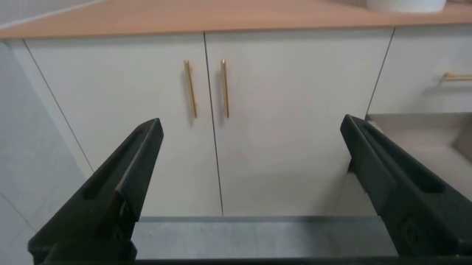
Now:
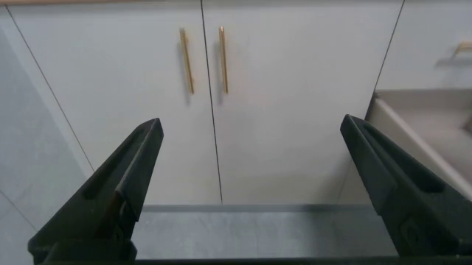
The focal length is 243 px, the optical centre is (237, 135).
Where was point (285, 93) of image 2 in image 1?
[282, 115]
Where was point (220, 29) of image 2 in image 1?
[222, 62]
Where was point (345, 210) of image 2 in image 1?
[341, 220]
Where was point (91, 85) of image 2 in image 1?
[99, 108]
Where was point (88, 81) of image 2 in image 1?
[97, 104]
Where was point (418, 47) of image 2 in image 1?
[407, 75]
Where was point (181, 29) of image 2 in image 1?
[186, 61]
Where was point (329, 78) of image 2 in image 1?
[324, 102]
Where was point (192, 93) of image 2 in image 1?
[195, 117]
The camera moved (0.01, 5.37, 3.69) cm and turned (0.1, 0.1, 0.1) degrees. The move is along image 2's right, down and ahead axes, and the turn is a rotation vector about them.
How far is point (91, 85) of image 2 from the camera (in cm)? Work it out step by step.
Same point in image 1: (99, 108)
Lens distortion: small
With the camera's turn undone = (99, 108) rotated by (-0.1, -0.1, -0.1) degrees = (98, 109)
Shift in y = 109 - 85 = 24 px
Pixels from centre = 109 - 135 = -26 px
Depth = (focal length * move down - pixels from centre * move ahead) / shift = (243 * 5.37 - (-26) * 3.69) / 24 = (1304.91 - (-95.94)) / 24 = 1400.85 / 24 = 58.4 cm
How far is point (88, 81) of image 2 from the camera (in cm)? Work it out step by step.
Same point in image 1: (97, 104)
Lens distortion: small
With the camera's turn undone = (97, 104) rotated by (-0.1, -0.1, -0.1) degrees = (96, 105)
Shift in y = 105 - 81 = 24 px
Pixels from centre = 105 - 135 = -30 px
Depth = (focal length * move down - pixels from centre * move ahead) / shift = (243 * 5.37 - (-30) * 3.69) / 24 = (1304.91 - (-110.7)) / 24 = 1415.61 / 24 = 59.0 cm
